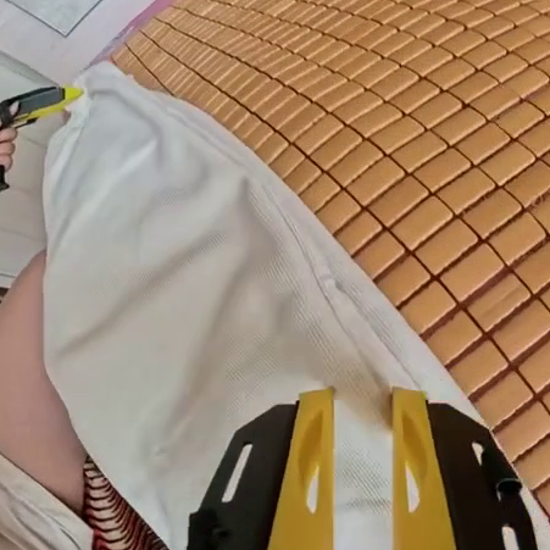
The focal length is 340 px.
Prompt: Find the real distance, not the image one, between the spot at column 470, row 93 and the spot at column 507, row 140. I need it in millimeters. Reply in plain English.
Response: Taking depth into account, the spot at column 470, row 93 and the spot at column 507, row 140 are 58 mm apart.

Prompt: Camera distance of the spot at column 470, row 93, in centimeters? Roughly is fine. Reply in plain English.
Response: The camera is separated from the spot at column 470, row 93 by 24 cm.

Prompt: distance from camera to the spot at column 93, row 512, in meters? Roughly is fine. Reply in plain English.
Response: Along the camera's viewing axis, the spot at column 93, row 512 is 0.33 m out.

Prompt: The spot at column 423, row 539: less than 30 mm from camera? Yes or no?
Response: No.

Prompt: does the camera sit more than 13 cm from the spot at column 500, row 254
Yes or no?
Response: Yes.

